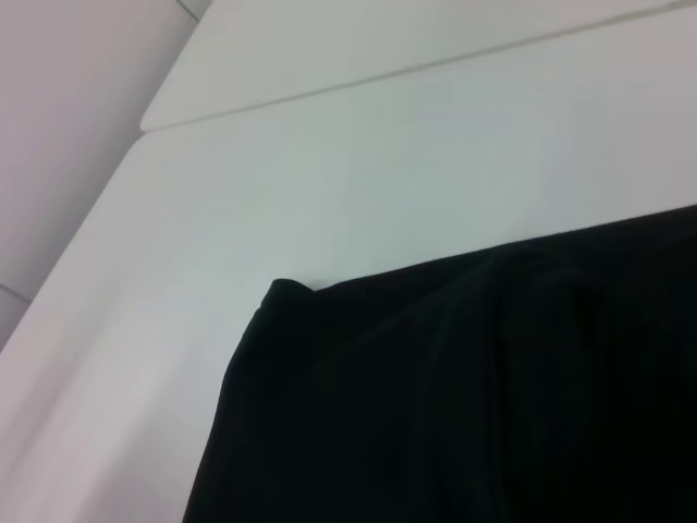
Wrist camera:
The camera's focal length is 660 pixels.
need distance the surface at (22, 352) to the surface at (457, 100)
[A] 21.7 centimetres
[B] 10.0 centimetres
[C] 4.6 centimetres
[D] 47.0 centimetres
D
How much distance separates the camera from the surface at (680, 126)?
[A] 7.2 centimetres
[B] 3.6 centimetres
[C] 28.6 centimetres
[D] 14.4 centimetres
C
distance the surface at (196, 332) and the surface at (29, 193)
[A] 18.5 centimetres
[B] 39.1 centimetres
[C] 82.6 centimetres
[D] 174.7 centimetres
B
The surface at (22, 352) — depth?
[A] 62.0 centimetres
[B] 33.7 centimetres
A
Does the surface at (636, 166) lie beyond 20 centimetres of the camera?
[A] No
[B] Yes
B
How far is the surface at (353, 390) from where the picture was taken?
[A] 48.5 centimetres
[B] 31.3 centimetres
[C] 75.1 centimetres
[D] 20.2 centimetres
B
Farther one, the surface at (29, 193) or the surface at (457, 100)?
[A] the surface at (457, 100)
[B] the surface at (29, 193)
B
